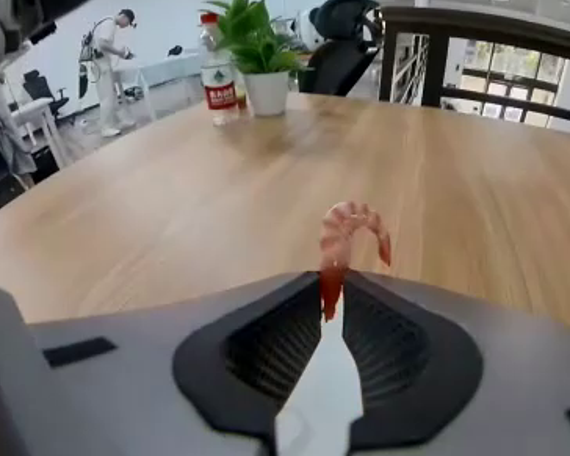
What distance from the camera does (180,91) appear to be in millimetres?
3680

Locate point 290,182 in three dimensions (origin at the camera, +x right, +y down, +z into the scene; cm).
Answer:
(0.6, -5.8, 30.5)

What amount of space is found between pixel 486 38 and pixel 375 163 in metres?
0.559

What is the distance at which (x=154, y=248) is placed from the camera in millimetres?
248

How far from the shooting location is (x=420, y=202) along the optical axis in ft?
0.808

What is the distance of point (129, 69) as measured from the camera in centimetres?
298.1

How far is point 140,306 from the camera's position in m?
0.201

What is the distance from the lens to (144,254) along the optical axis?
9.54 inches

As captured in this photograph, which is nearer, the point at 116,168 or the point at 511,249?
the point at 511,249

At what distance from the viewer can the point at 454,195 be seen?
24.5 centimetres

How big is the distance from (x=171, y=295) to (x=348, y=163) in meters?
0.266

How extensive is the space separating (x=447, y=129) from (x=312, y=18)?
1606 millimetres

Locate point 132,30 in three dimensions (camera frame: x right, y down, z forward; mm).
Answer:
(-3672, -3974, 3772)

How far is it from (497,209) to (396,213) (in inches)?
5.10

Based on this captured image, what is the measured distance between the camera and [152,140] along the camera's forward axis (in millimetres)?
457

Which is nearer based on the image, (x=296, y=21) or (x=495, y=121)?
(x=495, y=121)

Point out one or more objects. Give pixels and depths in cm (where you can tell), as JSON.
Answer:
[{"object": "plate", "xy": [324, 411]}, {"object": "potted plant", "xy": [248, 49], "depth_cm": 36.6}, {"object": "red-labelled bottle", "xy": [218, 91], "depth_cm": 41.8}, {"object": "pink shrimp", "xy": [351, 228]}]
